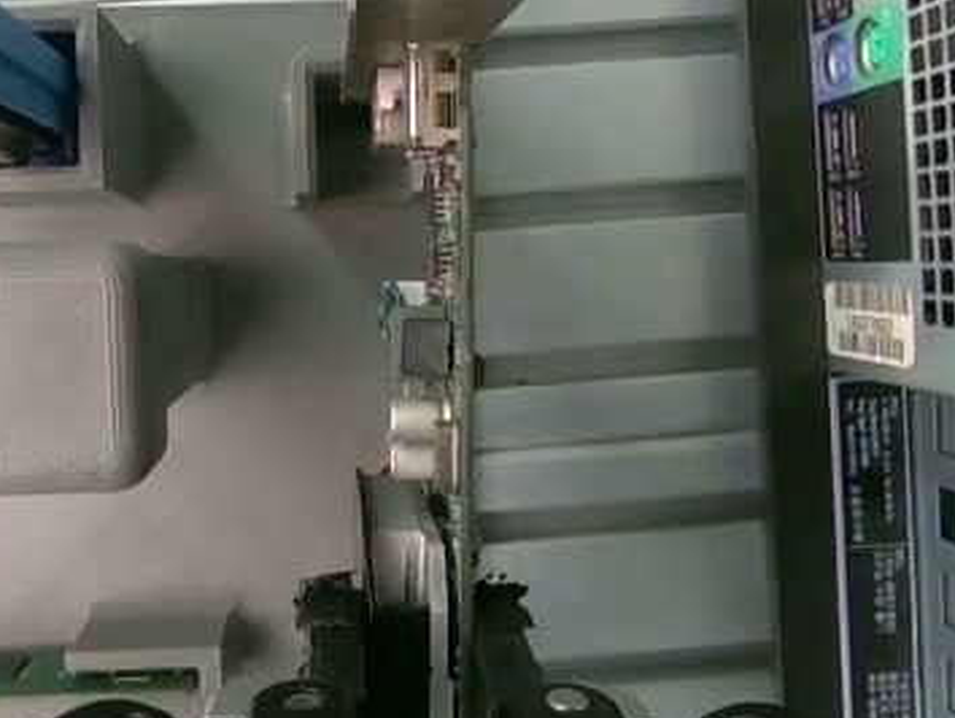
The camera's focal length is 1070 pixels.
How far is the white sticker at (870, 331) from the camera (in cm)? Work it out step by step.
Actual size ≈ 1.7 cm
Edges: (870, 284), (870, 363)
Size in the image = 363 - 284 = 79 px
Depth = focal length · actual size / size in the image = 1070 · 1.7 / 79 = 23.0 cm
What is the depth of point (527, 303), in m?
0.27
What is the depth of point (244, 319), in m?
0.26
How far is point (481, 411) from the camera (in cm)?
26.8
